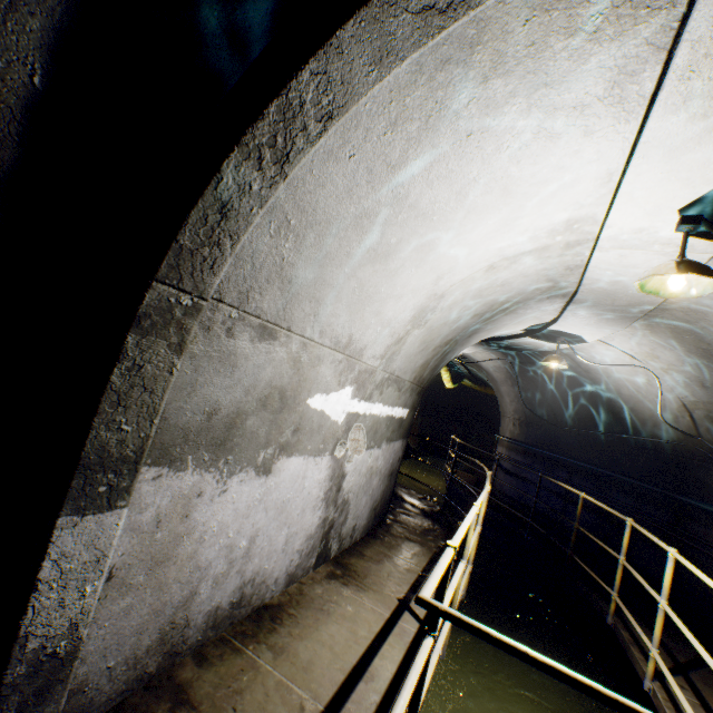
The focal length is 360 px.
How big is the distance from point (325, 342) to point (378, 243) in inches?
33.7

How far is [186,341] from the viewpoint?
1.53 m

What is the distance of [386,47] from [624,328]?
5281 mm

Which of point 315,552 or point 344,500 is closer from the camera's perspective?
point 315,552

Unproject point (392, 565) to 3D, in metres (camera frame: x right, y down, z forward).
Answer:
(0.44, 2.55, 4.36)

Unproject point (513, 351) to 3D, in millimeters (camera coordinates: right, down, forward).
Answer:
(3739, -120, 8516)

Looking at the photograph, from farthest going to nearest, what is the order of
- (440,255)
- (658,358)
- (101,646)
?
(658,358) > (440,255) > (101,646)

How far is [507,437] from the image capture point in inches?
406

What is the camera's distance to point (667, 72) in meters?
1.63

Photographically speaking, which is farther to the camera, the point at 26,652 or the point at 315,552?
the point at 315,552

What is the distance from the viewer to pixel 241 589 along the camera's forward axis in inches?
107

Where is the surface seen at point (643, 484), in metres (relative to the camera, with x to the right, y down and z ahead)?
(5.09, 2.26, 6.33)

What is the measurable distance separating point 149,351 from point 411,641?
3262 mm

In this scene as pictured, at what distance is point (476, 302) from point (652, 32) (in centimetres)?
291

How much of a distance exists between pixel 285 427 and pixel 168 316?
4.98 feet

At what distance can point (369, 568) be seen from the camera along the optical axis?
4.13 meters

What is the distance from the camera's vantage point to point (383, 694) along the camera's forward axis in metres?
2.46

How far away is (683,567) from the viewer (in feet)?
17.6

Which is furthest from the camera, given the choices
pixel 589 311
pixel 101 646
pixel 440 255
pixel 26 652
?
pixel 589 311

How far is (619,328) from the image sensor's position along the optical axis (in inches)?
199

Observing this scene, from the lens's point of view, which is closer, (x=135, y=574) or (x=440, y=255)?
(x=135, y=574)

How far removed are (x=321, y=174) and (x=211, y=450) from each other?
65.8 inches

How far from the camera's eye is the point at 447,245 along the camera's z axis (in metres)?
2.97
